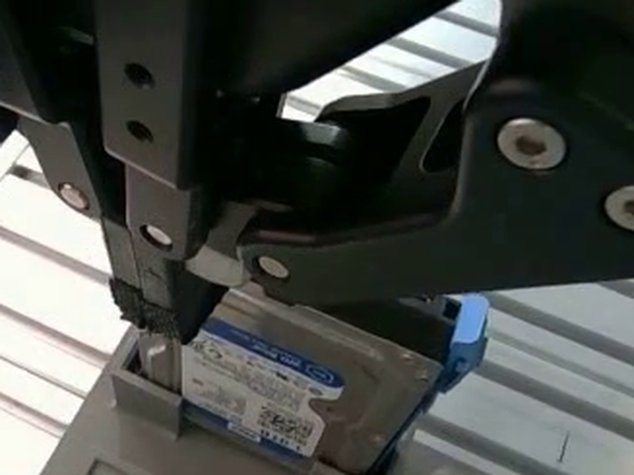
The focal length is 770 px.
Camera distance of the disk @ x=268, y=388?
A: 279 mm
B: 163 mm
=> A
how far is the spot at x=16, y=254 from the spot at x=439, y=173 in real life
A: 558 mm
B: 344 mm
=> B
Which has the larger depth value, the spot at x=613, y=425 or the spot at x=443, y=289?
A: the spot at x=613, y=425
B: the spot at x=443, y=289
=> A
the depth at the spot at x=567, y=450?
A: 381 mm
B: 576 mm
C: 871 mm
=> A
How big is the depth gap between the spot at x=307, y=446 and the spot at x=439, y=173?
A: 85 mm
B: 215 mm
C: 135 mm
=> B
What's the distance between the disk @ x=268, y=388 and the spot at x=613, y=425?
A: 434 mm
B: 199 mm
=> B
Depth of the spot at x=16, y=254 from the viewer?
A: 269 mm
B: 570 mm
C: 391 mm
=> C
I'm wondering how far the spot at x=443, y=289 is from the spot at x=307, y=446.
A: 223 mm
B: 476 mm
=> A
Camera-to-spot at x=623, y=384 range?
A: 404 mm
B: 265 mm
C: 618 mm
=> A
